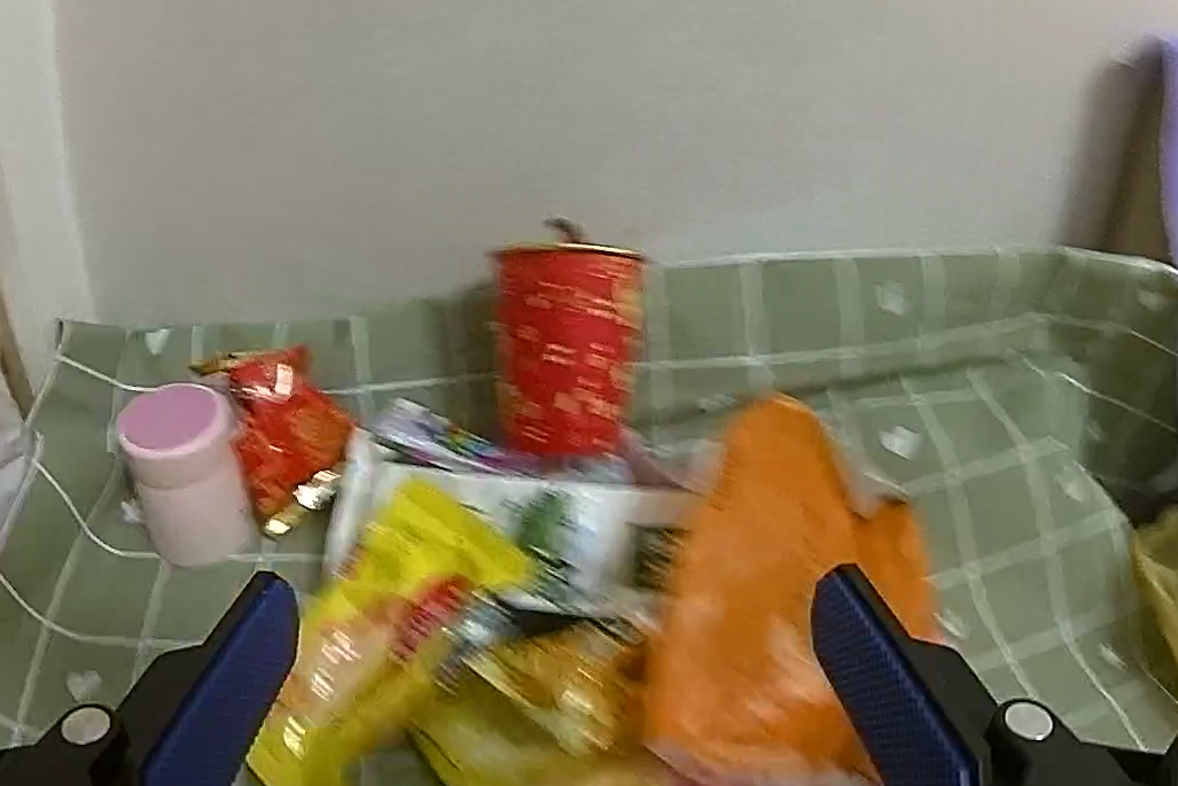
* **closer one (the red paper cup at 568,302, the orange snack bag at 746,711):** the orange snack bag
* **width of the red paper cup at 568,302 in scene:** 2.2 inches
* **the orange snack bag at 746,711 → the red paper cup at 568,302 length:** 6.4 inches
